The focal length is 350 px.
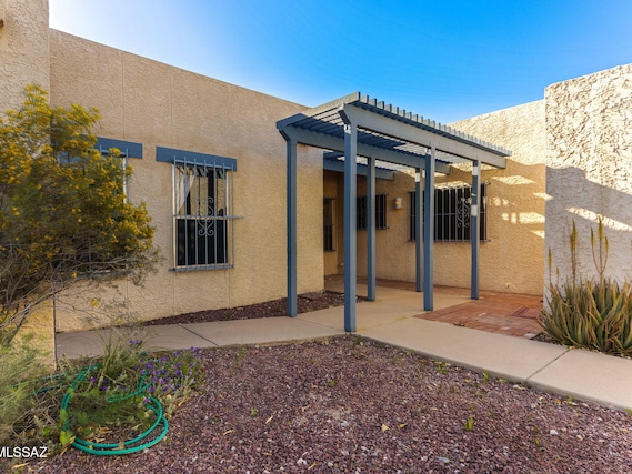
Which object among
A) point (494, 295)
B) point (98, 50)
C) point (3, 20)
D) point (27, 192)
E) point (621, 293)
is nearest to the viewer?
point (27, 192)

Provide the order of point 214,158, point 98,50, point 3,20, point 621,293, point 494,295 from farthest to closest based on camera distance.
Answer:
point 494,295 → point 214,158 → point 98,50 → point 621,293 → point 3,20

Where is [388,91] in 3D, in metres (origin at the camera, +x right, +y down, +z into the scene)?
(1.95, -3.96, 9.70)

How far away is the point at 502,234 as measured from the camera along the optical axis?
8.38 m

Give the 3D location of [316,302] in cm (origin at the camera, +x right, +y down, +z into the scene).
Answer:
(-1, 130, 702)

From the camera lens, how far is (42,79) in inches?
130

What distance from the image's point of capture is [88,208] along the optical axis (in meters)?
2.84

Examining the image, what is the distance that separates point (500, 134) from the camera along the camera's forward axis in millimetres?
8426

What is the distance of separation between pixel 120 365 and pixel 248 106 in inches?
202

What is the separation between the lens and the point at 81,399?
264 centimetres

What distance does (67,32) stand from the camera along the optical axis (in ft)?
15.4

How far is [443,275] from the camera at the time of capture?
31.0 ft

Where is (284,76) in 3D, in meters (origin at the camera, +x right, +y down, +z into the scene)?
(-0.74, -3.76, 8.24)

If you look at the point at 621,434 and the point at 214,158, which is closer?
the point at 621,434

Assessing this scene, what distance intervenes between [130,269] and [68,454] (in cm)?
164

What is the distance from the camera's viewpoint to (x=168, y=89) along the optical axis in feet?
18.5

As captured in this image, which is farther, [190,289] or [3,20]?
[190,289]

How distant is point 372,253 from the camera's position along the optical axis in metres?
7.09

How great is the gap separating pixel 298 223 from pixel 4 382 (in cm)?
574

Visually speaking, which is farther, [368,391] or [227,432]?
[368,391]

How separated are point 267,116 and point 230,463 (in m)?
6.11

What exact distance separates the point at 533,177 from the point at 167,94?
297 inches

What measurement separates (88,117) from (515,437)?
4035 mm
